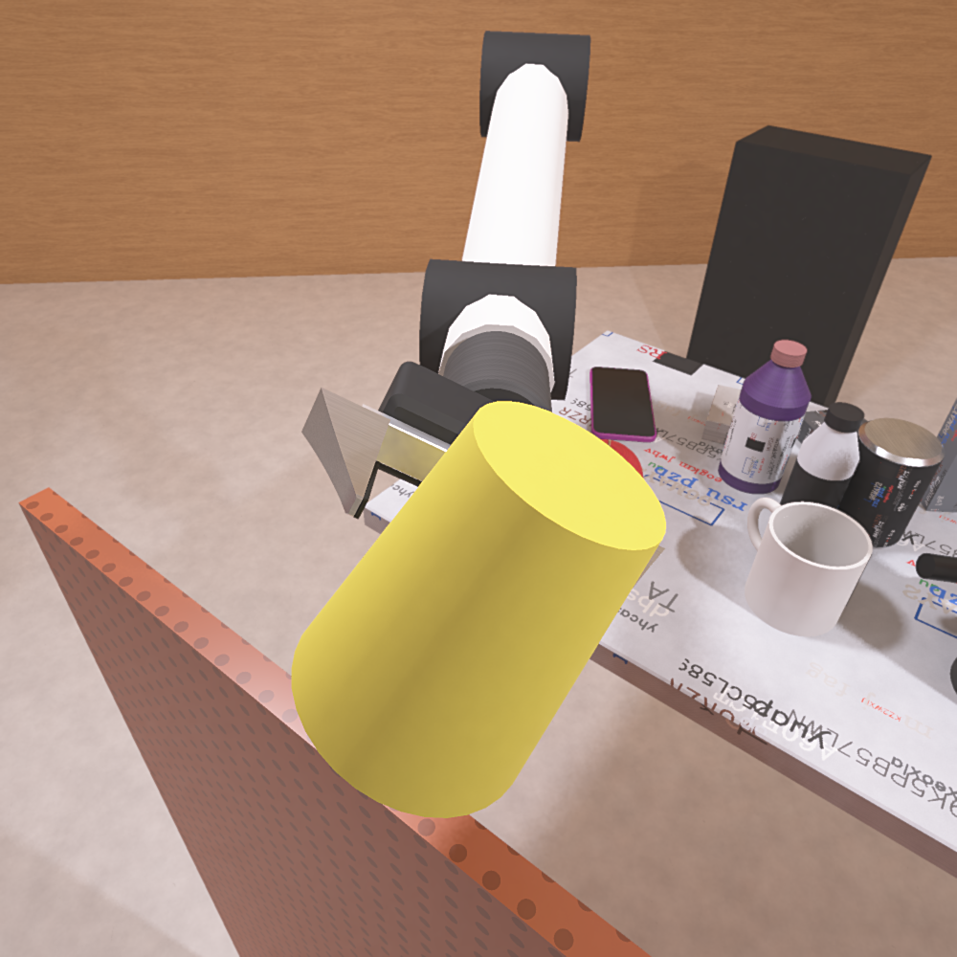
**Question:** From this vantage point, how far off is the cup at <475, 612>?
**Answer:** Roughly 20 centimeters.

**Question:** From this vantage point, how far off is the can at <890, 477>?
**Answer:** Roughly 67 centimeters.

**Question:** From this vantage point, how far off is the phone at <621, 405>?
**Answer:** Roughly 90 centimeters.

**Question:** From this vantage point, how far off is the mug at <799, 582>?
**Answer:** Roughly 60 centimeters.

